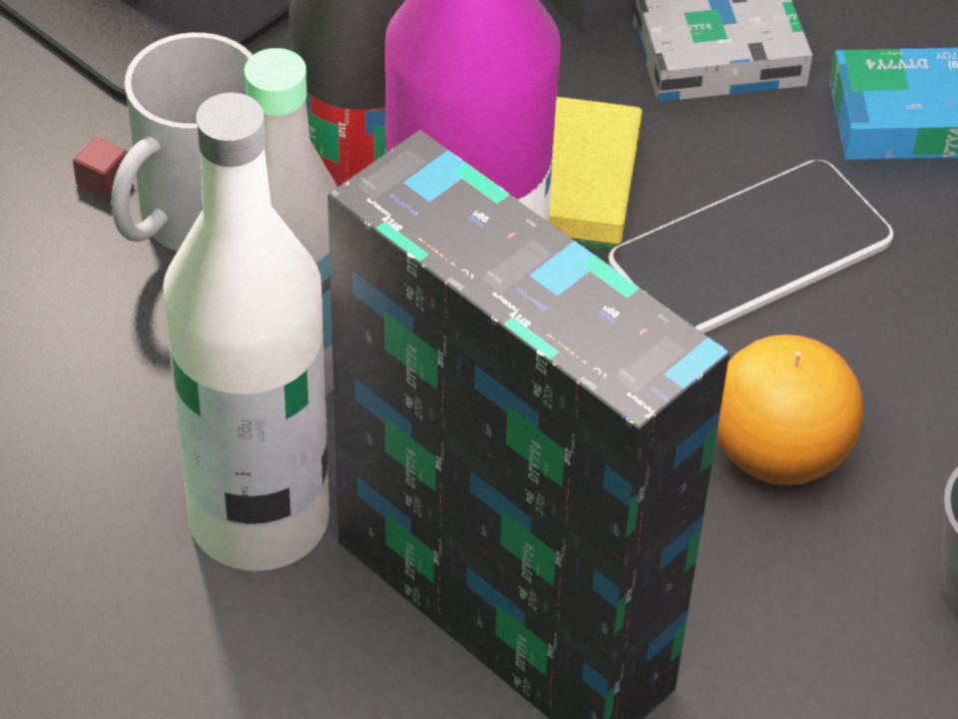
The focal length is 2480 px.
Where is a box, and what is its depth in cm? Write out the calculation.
Position in the image: (720, 46)
Edge pixels: (642, 51), (803, 34)
Apparent size = sqrt((803 - 642)^2 + (51 - 34)^2) = 162 px
Physical size ≈ 10.1 cm
Distance from the camera = focal length * physical size / apparent size = 2480 * 10.1 / 162 = 154.6 cm
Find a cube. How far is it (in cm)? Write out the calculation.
Position in the image: (98, 166)
Edge pixels: (87, 188), (108, 142)
Apparent size = sqrt((108 - 87)^2 + (188 - 142)^2) = 51 px
Physical size ≈ 3.0 cm
Distance from the camera = focal length * physical size / apparent size = 2480 * 3.0 / 51 = 145.9 cm
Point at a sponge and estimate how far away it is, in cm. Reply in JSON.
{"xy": [593, 170], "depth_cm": 147.6}
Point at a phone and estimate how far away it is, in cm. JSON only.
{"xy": [754, 246], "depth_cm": 146.5}
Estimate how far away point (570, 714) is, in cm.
124.3
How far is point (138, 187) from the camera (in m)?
1.45
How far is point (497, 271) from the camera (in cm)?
109.4
